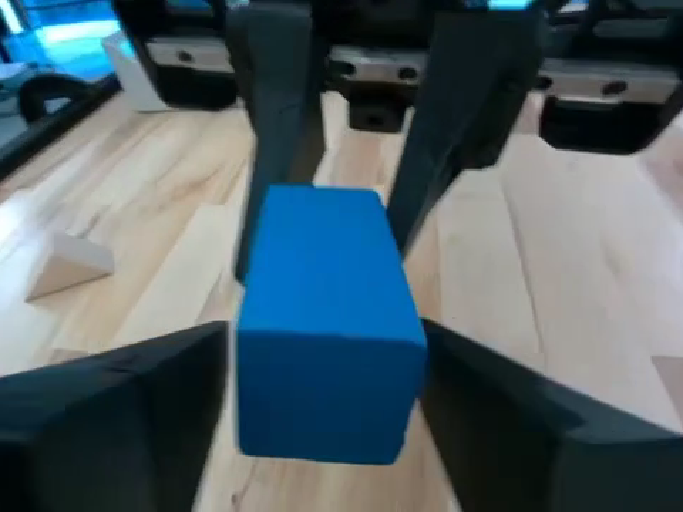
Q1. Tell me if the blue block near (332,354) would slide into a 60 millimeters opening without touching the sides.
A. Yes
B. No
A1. A. Yes

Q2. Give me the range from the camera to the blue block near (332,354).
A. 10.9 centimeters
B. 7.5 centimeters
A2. B. 7.5 centimeters

